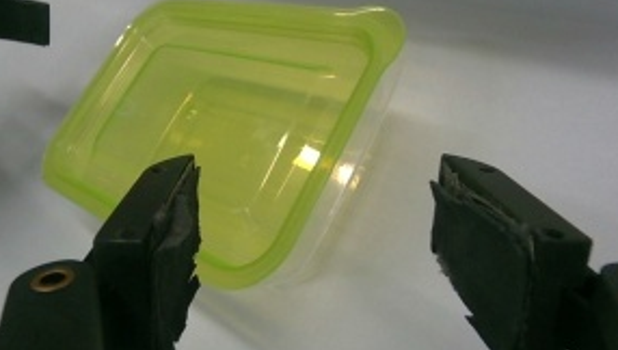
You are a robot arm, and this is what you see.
Need depth of pixel (284,65) from the camera. (in millimeters) Digits only.
188
Which is the closer of the two, pixel (18,81) or pixel (301,342)?
pixel (301,342)
Depth comparison between pixel (517,27) and pixel (57,210): which is farther?
pixel (57,210)
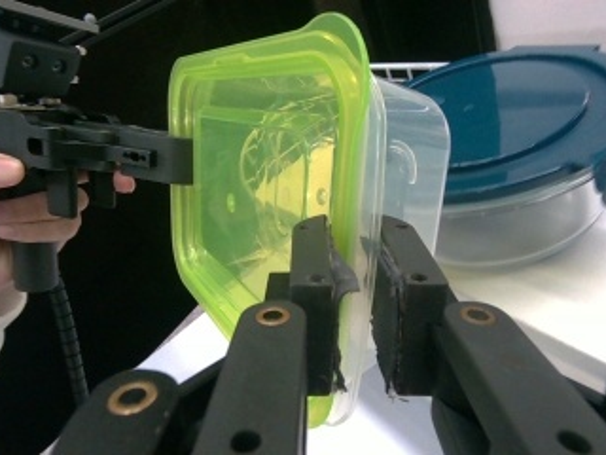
Need depth of pixel (97,80) from the camera. (in millimeters) Digits only.
1041
Which is the closer of the two, pixel (455,29) or pixel (457,184)?
pixel (457,184)
Depth comparison between pixel (201,345) and pixel (154,275): which is farther?
pixel (154,275)
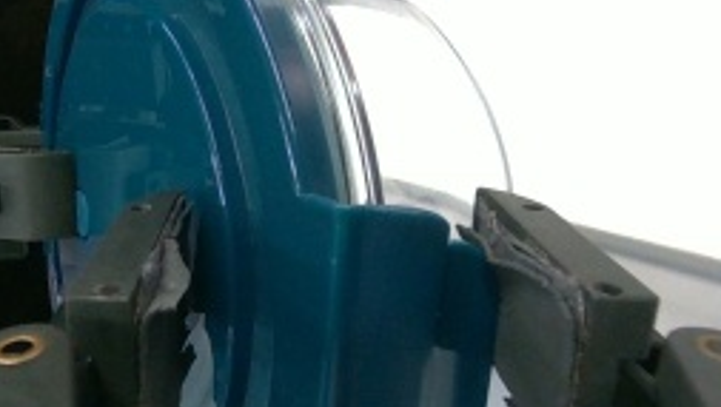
Need depth of pixel (599,61) from the camera. (in millimeters) Digits only.
474
Depth comparison between pixel (215,81) and pixel (648,351): which is farther?
pixel (215,81)
